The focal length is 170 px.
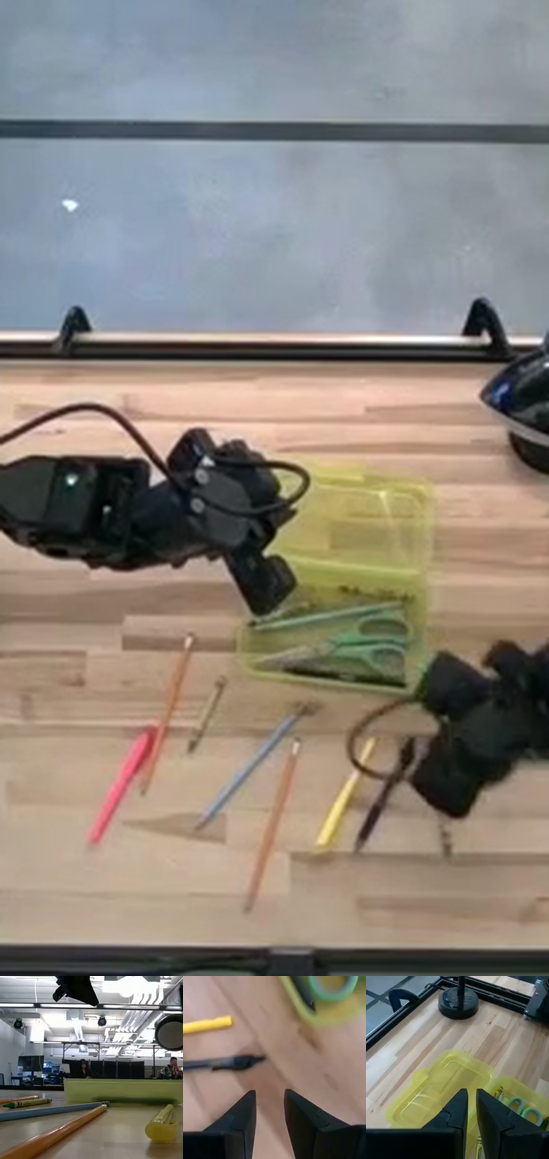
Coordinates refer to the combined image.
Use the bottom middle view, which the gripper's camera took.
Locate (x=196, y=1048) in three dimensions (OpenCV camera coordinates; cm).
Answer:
(-8.2, -2.0, 16.6)

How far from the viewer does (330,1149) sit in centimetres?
5.3

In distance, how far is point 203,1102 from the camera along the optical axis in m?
0.170

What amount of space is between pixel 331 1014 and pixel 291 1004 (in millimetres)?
38

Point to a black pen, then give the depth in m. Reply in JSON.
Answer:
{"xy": [197, 1064], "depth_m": 0.163}

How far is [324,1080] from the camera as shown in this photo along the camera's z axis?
16.3cm

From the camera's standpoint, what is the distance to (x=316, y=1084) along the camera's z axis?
0.164 metres

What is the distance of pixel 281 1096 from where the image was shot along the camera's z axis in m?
0.166

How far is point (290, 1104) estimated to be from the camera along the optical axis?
8.8 centimetres

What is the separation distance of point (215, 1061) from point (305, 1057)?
89 mm

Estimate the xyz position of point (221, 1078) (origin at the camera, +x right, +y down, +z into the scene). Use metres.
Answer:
(-0.055, 0.011, 0.167)

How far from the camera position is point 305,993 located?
0.487ft

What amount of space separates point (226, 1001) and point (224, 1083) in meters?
0.084

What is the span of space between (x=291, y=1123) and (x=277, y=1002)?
11.6 centimetres

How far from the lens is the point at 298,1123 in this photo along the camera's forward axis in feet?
0.258
